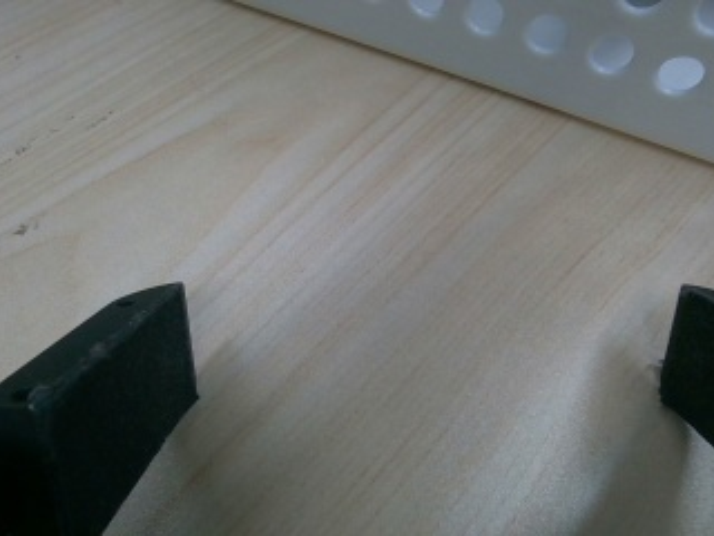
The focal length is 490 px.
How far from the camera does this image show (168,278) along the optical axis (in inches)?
4.40

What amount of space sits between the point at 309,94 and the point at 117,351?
9.3cm

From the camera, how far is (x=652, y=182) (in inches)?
4.59

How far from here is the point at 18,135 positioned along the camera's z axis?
0.133 meters

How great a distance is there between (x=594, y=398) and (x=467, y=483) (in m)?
0.031

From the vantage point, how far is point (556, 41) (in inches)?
4.35

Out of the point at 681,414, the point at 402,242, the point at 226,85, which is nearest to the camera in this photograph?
the point at 681,414

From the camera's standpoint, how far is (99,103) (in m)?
0.137

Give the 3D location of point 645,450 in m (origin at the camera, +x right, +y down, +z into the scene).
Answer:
(0.056, 0.035, 0.089)

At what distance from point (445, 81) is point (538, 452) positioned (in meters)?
0.099

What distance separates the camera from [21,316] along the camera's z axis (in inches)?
4.29

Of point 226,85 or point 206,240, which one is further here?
point 226,85

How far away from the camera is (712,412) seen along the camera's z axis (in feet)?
0.230

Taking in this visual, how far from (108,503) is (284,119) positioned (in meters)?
0.098

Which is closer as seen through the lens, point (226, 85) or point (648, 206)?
point (648, 206)

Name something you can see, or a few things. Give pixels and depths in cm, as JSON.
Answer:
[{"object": "basket wall", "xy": [625, 68], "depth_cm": 10.6}]

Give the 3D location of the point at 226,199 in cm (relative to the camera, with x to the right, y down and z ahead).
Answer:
(-3.2, -1.7, 12.0)

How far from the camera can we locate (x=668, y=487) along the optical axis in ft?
0.283
